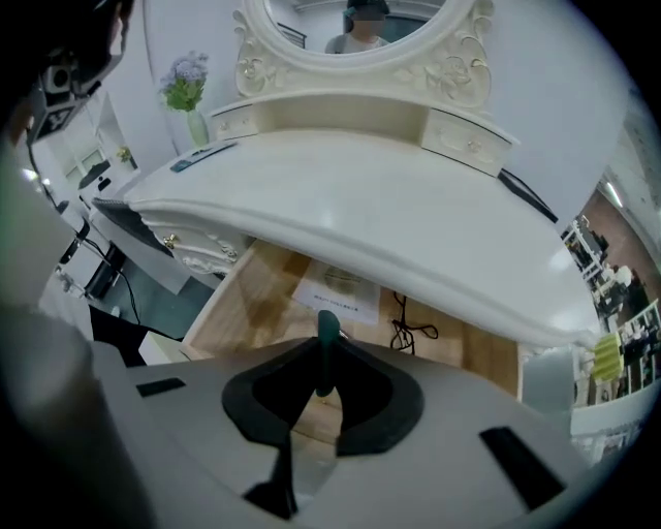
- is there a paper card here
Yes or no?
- yes
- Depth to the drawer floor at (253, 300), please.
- 0.171 meters
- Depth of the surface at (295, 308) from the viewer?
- 0.193 meters
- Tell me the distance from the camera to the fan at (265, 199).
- I don't see a fan.
